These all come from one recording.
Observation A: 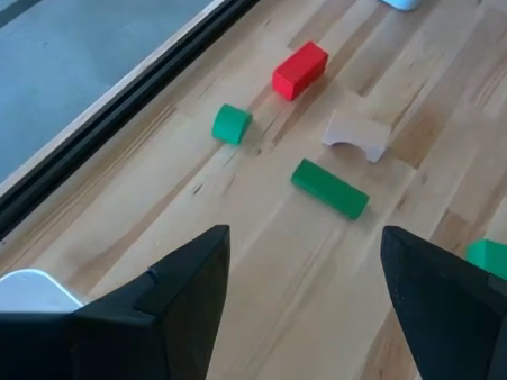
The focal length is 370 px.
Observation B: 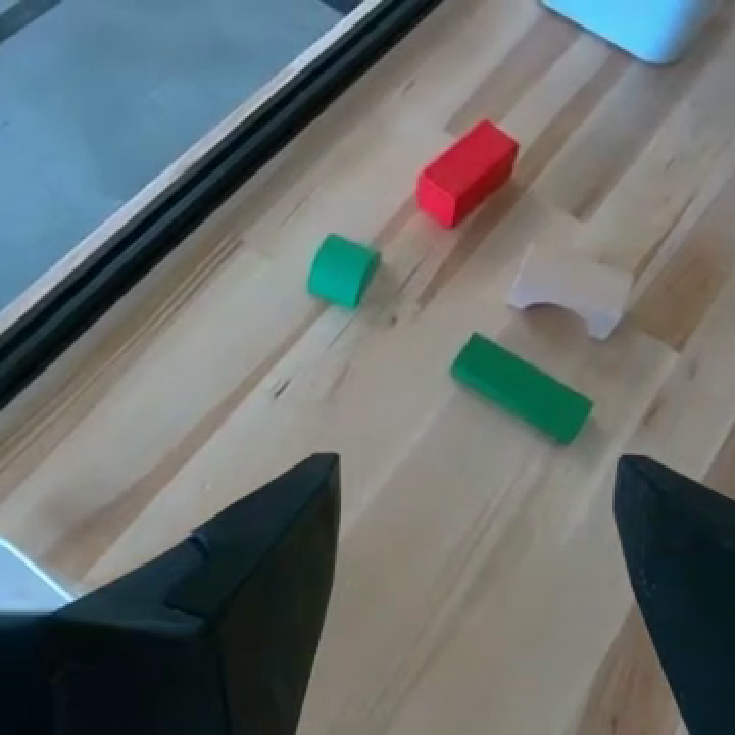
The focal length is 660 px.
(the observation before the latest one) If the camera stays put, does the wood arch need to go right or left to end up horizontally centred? left
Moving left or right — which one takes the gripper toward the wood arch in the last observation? right
